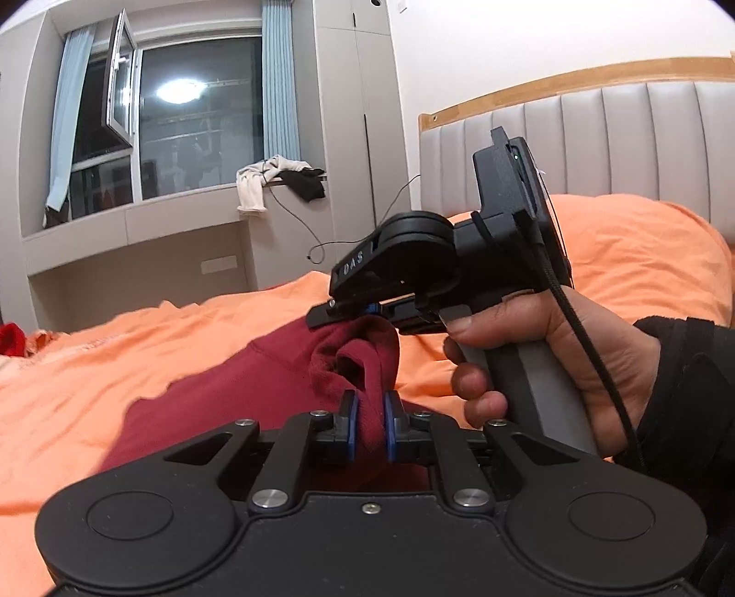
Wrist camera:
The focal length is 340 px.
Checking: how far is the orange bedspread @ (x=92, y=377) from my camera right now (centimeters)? Looks like 37.8 cm.
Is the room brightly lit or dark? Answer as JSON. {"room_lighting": "brightly lit"}
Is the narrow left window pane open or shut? The narrow left window pane is open.
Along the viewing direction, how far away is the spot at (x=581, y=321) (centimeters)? Estimated at 13.7 cm.
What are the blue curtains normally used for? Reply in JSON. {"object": "blue curtains", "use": "covering the window for privacy and to block light"}
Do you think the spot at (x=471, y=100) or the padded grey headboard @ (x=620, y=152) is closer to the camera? Pretty sure it's the padded grey headboard @ (x=620, y=152).
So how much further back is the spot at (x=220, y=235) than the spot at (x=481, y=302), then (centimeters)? Roughly 182.4 cm.
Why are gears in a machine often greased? Grease reduces friction and wear between the gear teeth.
